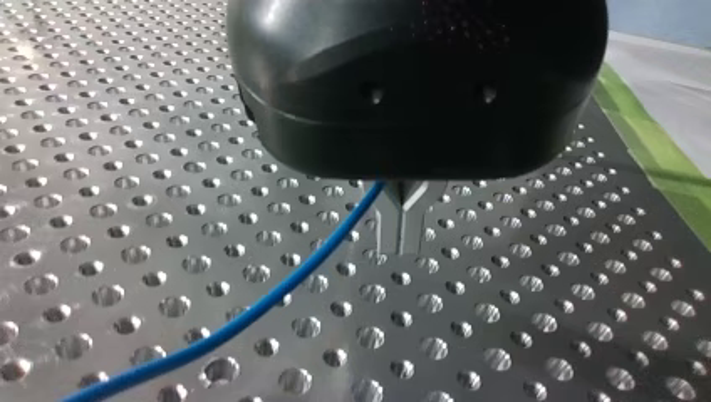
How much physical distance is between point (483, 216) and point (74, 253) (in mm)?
159

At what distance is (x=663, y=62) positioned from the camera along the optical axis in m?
0.549

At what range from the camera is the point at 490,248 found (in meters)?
0.207

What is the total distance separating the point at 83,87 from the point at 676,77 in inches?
20.58

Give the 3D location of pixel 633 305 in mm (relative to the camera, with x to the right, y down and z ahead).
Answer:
(103, 34, 193)

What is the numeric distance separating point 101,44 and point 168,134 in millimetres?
123

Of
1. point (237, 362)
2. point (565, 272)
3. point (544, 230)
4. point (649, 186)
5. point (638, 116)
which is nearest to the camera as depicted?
point (237, 362)

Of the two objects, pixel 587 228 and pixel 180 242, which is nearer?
pixel 180 242

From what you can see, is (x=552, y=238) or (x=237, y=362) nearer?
(x=237, y=362)

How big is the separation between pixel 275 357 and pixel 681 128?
365mm

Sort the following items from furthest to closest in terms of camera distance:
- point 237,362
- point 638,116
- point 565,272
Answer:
point 638,116 → point 565,272 → point 237,362

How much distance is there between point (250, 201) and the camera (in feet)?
0.672

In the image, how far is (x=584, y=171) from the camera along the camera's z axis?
0.281 m

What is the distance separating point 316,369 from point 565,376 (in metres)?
0.077

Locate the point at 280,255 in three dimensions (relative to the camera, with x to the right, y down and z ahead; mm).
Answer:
(-29, 14, 181)

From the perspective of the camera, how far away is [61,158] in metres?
0.211

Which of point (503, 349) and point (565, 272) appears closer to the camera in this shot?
point (503, 349)

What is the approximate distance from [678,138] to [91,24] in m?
0.408

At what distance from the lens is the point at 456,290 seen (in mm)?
186

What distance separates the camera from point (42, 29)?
1.049 feet

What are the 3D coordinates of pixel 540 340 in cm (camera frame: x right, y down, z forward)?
(5.9, 4.1, 16.8)

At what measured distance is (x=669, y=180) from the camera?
291mm

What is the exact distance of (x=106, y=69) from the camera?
286 mm
